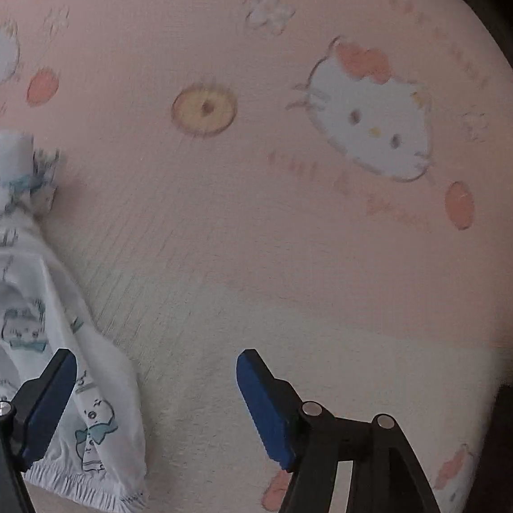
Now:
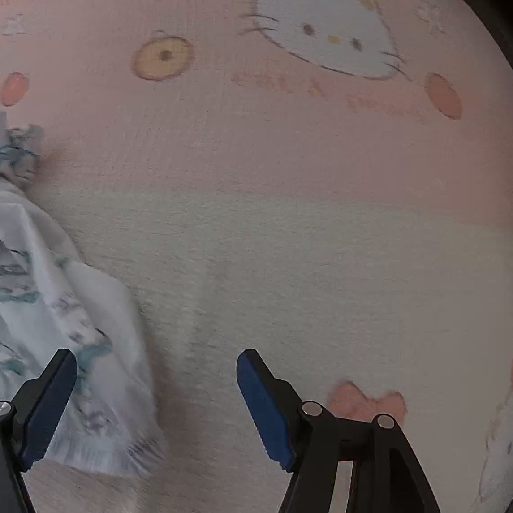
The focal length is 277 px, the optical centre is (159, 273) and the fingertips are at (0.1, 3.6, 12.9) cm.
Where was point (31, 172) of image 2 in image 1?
[48, 200]
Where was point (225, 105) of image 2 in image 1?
[257, 185]
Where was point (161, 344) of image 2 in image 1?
[153, 414]
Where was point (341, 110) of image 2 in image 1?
[359, 210]
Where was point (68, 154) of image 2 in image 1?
[88, 192]
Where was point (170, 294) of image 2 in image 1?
[166, 373]
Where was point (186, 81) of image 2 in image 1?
[220, 145]
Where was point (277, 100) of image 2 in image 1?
[303, 189]
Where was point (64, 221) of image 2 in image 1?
[77, 274]
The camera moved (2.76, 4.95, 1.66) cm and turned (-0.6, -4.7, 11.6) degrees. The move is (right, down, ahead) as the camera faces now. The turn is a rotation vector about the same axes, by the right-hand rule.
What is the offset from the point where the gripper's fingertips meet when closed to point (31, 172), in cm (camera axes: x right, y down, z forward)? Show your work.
In image 1: (48, 200)
Lens distortion: too large to triangulate
Depth ≈ 23.5 cm
Right of the camera ≈ -12.4 cm
Down from the camera ≈ -9.8 cm
From the fingertips = (right, down, depth) - fingertips = (-12.4, -9.8, 23.5) - (0.1, 3.6, 12.9) = (-12.5, -13.4, 10.6) cm
Between the fingers? no
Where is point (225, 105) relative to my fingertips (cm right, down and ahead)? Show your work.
In image 1: (257, 185)
Lens distortion: too large to triangulate
Depth ≈ 20.7 cm
Right of the camera ≈ 5.9 cm
Down from the camera ≈ -14.9 cm
From the fingertips = (right, down, depth) - fingertips = (5.9, -14.9, 20.7) - (0.1, 3.6, 12.9) = (5.8, -18.5, 7.8) cm
Between the fingers? no
